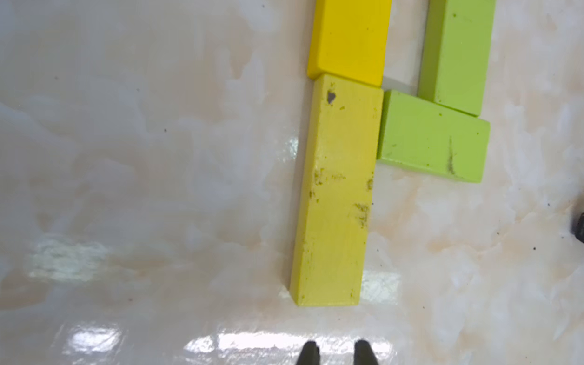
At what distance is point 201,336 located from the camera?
0.13 meters

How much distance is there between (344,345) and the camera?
0.15 metres

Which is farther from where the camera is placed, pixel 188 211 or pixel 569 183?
pixel 569 183

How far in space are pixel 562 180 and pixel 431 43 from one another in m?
0.13

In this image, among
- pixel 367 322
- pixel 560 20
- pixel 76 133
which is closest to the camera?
pixel 76 133

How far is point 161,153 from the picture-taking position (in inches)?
5.01

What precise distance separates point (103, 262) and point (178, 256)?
2.4 centimetres

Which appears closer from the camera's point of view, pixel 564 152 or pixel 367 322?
pixel 367 322

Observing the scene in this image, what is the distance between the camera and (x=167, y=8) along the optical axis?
0.12m

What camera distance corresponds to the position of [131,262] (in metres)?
0.13

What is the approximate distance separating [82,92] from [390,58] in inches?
4.93

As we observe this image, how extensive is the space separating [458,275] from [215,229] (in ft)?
0.43

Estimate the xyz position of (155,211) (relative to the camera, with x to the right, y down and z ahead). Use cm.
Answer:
(-5.0, 1.0, 12.8)

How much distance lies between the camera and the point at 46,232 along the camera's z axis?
0.398 feet

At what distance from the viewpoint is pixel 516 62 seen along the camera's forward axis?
165 mm

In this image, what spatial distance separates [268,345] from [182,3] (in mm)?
134

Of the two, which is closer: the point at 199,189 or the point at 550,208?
the point at 199,189

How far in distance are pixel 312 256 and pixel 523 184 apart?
0.14 metres

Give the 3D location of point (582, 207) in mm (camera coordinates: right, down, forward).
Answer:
(197, 16, 184)

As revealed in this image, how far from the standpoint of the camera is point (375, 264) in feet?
0.49

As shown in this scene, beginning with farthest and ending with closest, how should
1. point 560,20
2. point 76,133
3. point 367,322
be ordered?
point 560,20, point 367,322, point 76,133

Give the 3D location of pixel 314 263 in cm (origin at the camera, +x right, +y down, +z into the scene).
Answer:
(1.0, 3.1, 12.7)

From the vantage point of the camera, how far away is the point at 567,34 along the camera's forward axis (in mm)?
174
